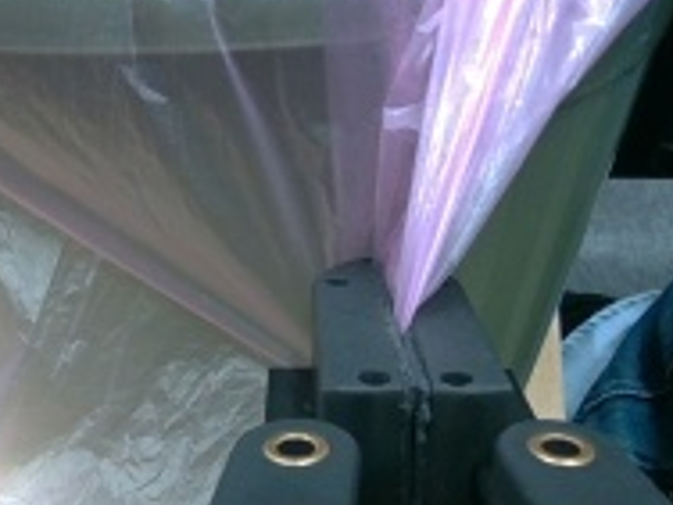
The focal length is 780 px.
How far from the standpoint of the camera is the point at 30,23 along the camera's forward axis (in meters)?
0.111

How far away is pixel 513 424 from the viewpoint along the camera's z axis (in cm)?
7.9

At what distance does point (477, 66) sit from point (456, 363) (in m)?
0.044

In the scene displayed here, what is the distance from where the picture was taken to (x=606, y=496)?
6.7 centimetres

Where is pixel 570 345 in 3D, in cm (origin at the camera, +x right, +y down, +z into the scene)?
(11.5, 4.6, 38.1)

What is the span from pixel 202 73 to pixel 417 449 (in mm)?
64

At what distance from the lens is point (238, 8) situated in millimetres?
107

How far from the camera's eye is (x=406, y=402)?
0.268ft

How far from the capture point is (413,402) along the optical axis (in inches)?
3.27

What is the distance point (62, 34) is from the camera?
0.112 m

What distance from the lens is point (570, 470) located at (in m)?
0.071

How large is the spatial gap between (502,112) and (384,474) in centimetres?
5.5

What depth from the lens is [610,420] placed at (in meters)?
0.320

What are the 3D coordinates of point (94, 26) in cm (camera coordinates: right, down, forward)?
(-3.4, -3.1, 11.1)

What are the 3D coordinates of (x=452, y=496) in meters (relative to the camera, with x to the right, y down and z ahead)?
(0.013, 0.026, 0.083)

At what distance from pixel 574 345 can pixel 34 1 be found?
323 millimetres

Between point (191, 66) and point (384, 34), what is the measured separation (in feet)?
0.092
